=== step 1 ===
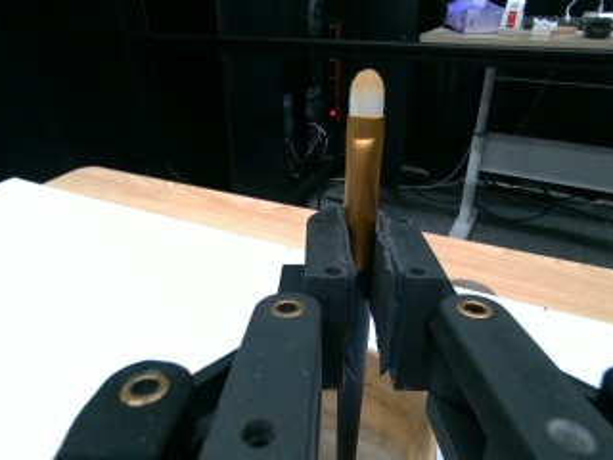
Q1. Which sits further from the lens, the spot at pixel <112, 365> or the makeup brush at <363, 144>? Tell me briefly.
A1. The spot at pixel <112, 365> is the more distant one.

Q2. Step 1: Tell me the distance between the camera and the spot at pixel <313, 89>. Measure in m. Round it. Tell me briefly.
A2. Maybe 1.9 meters.

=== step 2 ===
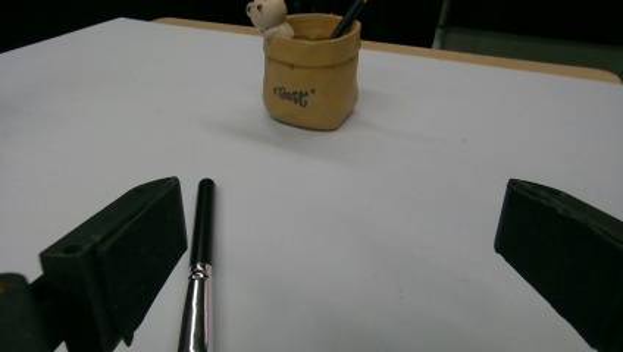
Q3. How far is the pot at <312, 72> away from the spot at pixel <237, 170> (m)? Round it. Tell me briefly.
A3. 0.1 meters or so.

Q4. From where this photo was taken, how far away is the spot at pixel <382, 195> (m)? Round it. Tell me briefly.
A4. Its depth is about 0.2 meters.

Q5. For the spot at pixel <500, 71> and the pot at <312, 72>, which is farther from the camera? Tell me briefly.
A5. That would be the spot at pixel <500, 71>.

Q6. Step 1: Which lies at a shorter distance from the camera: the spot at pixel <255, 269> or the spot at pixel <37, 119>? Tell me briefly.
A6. Should be the spot at pixel <255, 269>.

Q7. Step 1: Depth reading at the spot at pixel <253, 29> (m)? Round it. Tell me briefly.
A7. Around 1.4 meters.

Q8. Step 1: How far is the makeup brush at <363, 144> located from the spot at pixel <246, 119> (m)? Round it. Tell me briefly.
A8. Best guess: 1.4 meters.

